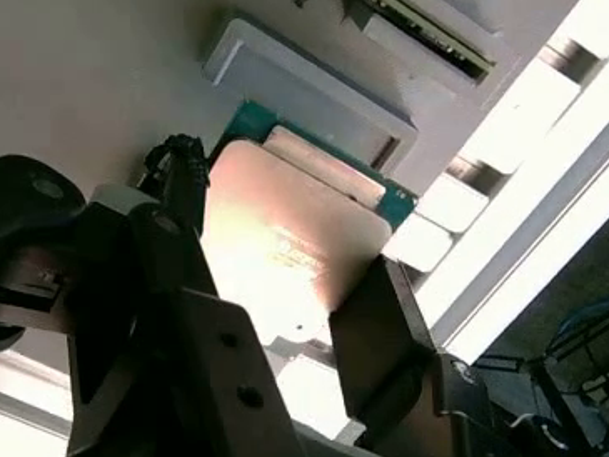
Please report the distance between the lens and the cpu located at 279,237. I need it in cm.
It's roughly 15 cm from the lens.
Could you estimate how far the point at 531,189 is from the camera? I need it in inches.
Estimated at 8 in.
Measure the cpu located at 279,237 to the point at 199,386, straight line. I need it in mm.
roughly 72 mm
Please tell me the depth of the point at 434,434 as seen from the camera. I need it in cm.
Roughly 11 cm.
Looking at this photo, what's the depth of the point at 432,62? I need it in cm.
Looks like 16 cm.
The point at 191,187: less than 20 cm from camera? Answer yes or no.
yes
